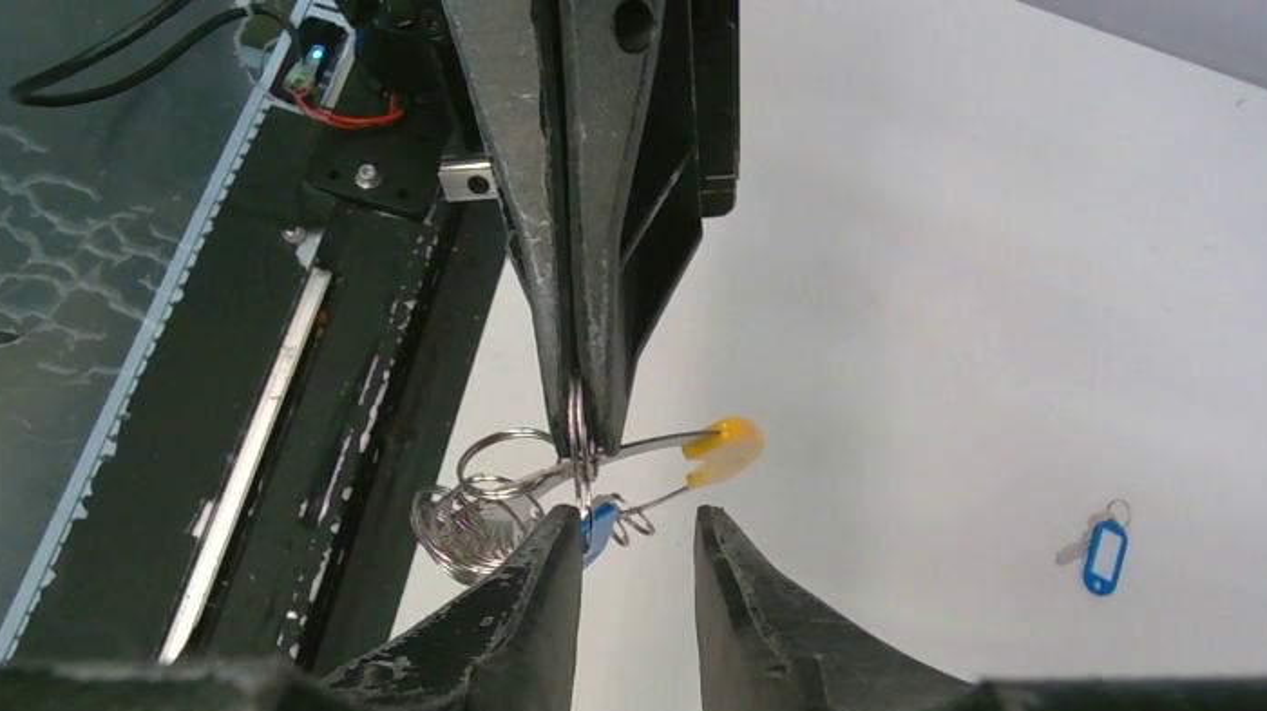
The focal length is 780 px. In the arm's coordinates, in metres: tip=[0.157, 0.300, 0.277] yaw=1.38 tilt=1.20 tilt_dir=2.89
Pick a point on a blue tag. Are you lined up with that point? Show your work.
Blue tag: at (1110, 538)
Spot straight below the gripper: (555, 623)
Gap right in the picture ≈ 0.341 m
Gap up in the picture ≈ 0.053 m
Picture right, in the arm's axes = (cos(yaw), sin(yaw)) = (cos(1.38), sin(1.38)) = (0.190, 0.982)
Picture up, in the arm's axes = (-sin(yaw), cos(yaw)) = (-0.982, 0.190)
Move = gap right · picture right + gap up · picture up = 0.341 · (0.190, 0.982) + 0.053 · (-0.982, 0.190) = (0.013, 0.345) m
Goal = tip + move = (0.157, 0.300) + (0.013, 0.345) = (0.170, 0.645) m
Length of the move = √(0.013² + 0.345²) = 0.345 m
Lined up (within 0.02 m)? 0.345 ≥ 0.02, so no
